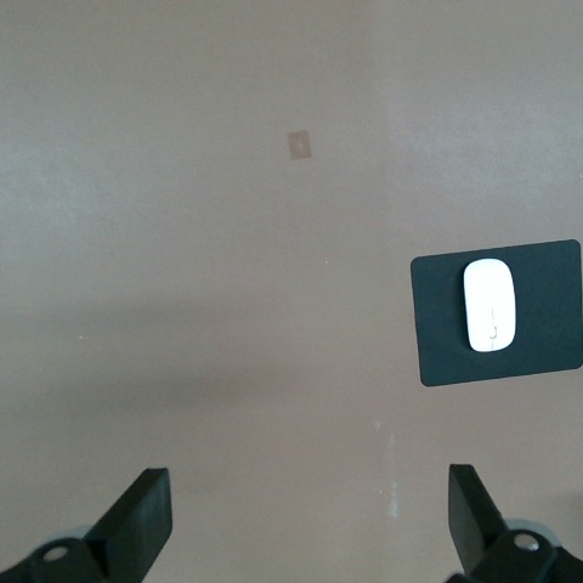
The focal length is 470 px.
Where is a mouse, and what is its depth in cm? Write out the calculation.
Position in the image: (490, 294)
Opposite edges: (486, 258), (494, 350)
Span in the image = sqrt((494 - 486)^2 + (350 - 258)^2) = 92 px
Actual span ≈ 11.1 cm
Depth = focal length * actual span / span in the image = 470 * 11.1 / 92 = 56.7 cm
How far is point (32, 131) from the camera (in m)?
0.524
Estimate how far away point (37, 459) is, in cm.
58.8
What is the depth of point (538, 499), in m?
0.616
